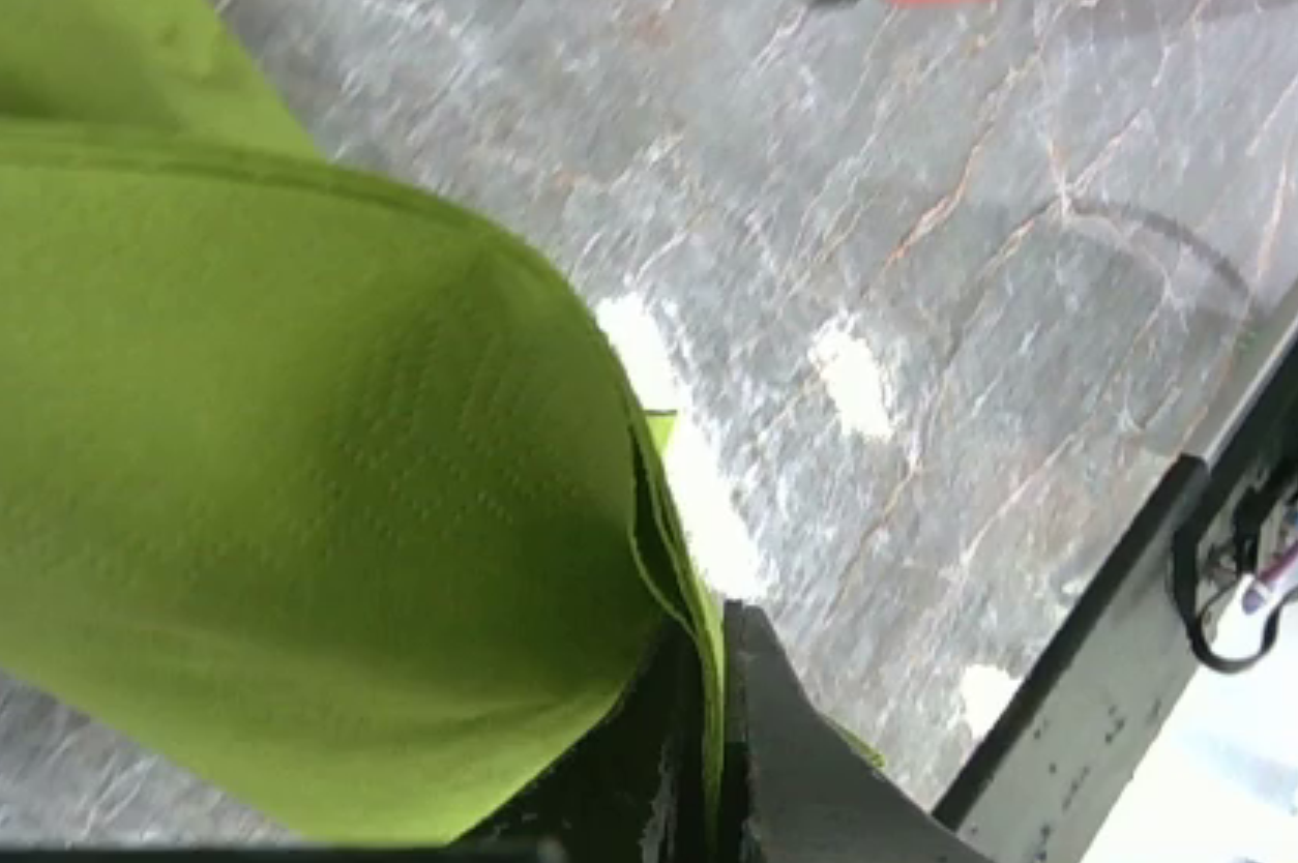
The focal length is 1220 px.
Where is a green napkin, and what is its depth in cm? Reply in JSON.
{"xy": [184, 417], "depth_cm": 11.0}
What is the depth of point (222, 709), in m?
0.127
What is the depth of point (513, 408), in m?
0.122
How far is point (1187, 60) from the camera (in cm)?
29.5
